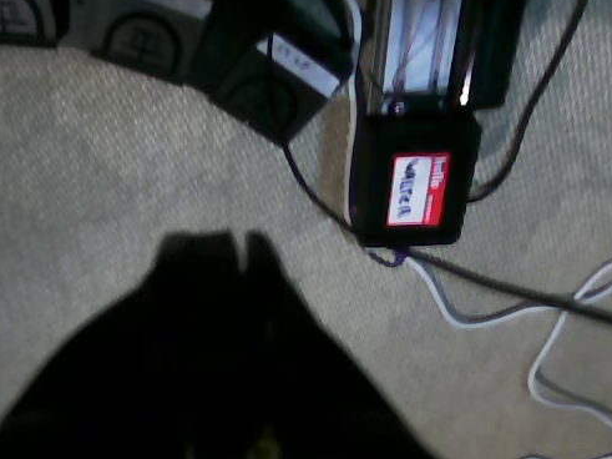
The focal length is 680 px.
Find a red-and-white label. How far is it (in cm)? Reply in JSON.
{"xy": [415, 170], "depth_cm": 62.1}
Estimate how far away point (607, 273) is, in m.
0.76
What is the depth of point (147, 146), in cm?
64.4
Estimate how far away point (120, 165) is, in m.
0.66
